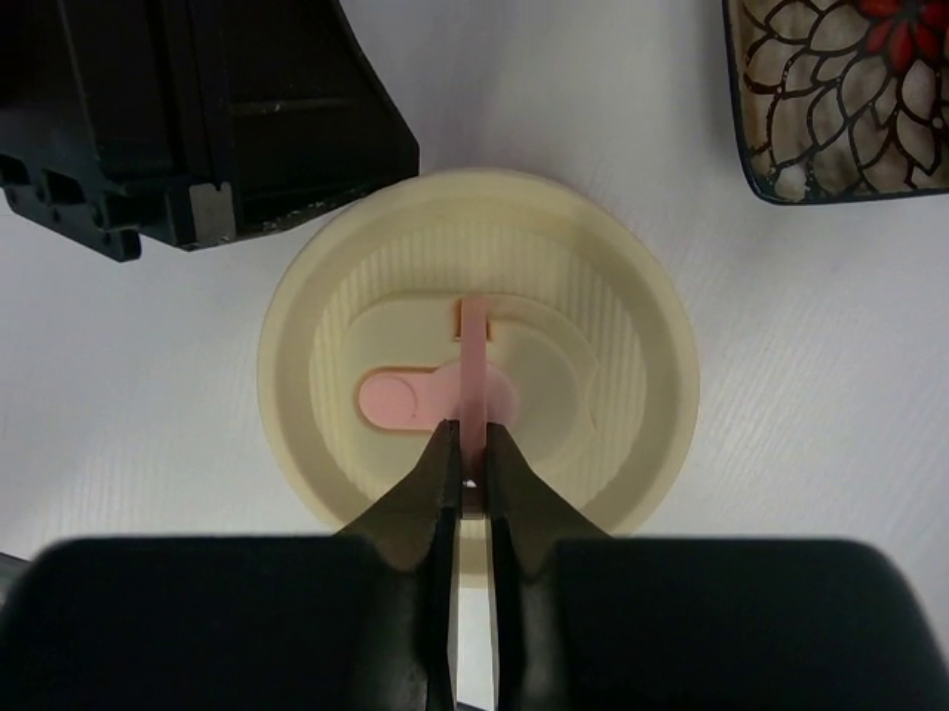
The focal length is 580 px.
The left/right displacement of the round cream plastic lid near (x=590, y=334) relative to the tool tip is 3.0 centimetres right.
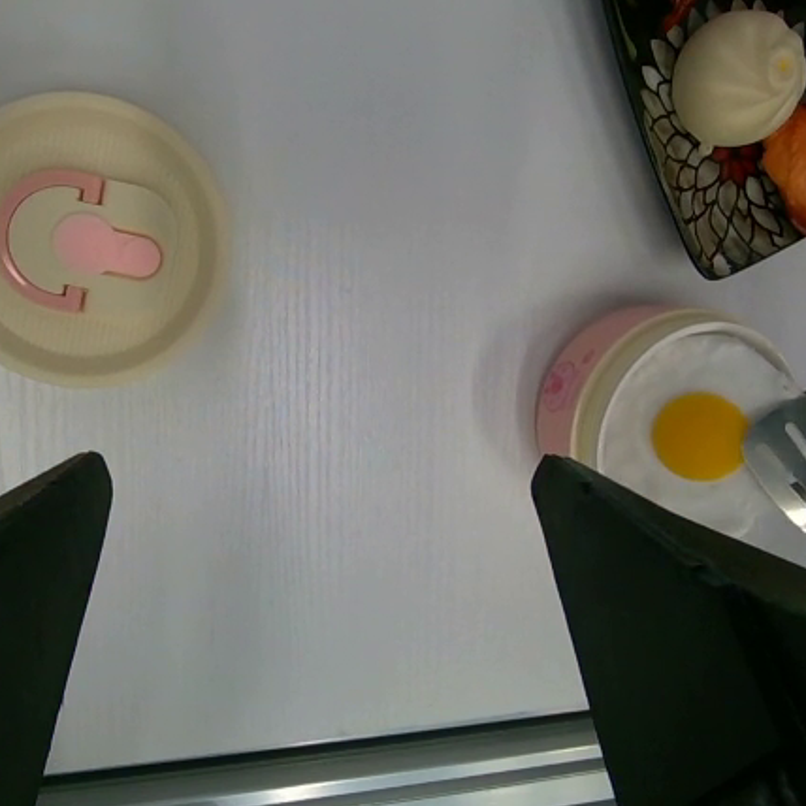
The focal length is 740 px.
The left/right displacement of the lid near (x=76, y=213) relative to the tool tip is 10.0 centimetres left.
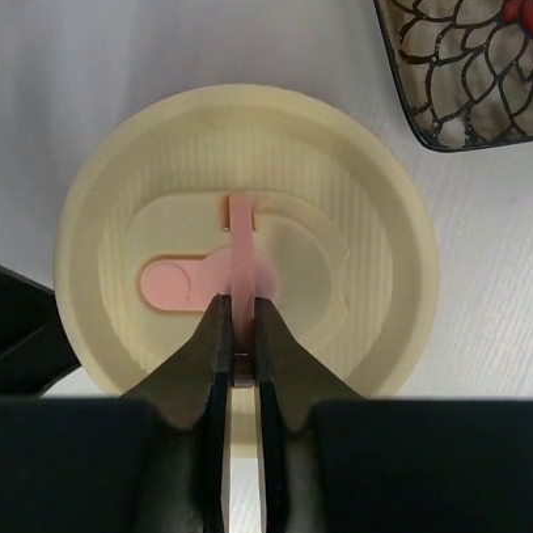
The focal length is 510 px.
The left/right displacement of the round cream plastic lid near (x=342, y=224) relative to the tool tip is 2.9 centimetres right.
